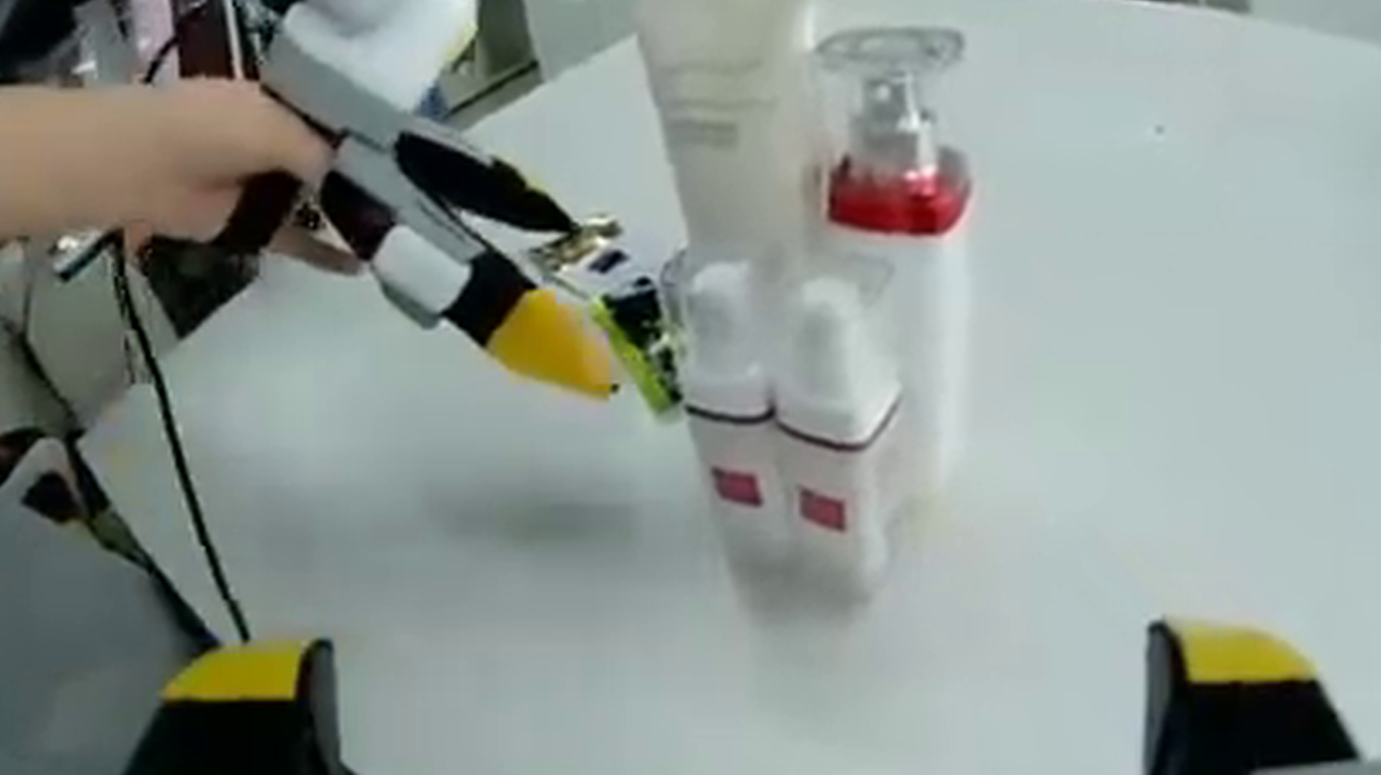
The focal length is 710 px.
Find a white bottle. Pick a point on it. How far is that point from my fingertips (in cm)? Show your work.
Where the fingertips would meet: at (798, 615), depth ~ 12.8 cm
White bottle: at (837, 389), depth ~ 17.3 cm
Ahead = object depth - fingertip depth = 17.3 - 12.8 = 4.5 cm
Right of the fingertips ~ 1.3 cm
Down from the fingertips ~ -4.0 cm
Total distance = sqrt(ahead**2 + right**2 + down**2) = sqrt(4.5**2 + 1.3**2 + (-4.0)**2) = 6.2 cm
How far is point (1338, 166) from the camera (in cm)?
40.4
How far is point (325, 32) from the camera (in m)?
0.199
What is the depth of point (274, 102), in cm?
20.8
